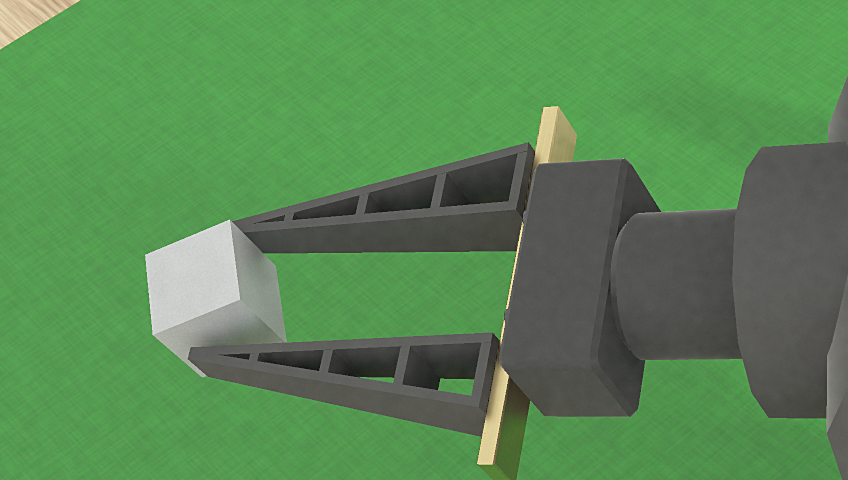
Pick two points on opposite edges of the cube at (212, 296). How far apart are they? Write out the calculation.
Physical size ≈ 3.9 cm
Endpoints: (187, 237), (232, 344)
Size in pixels = √((232 − 187)² + (344 − 237)²) = 116 px
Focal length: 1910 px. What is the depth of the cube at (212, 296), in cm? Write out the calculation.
Depth = focal length × physical size ÷ size in pixels = 1910 × 3.9 ÷ 116 = 64.2 cm
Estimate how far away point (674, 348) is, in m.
0.562
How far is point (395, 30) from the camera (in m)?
1.006
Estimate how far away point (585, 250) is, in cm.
57.0
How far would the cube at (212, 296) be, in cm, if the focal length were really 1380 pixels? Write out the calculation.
Depth = focal length × physical size ÷ size in pixels = 1380 × 3.9 ÷ 116 = 46.4 cm
